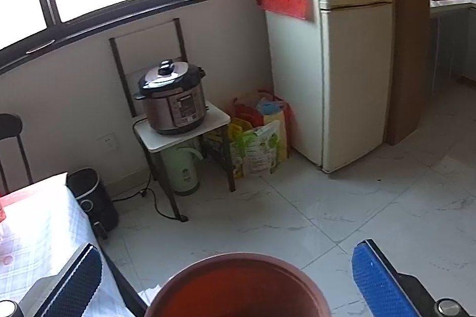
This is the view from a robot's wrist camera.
[request] Does the rice cooker measure under 540 millimetres across? Return a boolean.
[reply] True
[request] The rice cooker stays where it is. Does the fridge seen at (332, 36) need to be moved left or right to reach it?
[reply] Left.
[request] With respect to the fridge seen at (332, 36), does the rice cooker appear down or up in the frame?
[reply] Down.
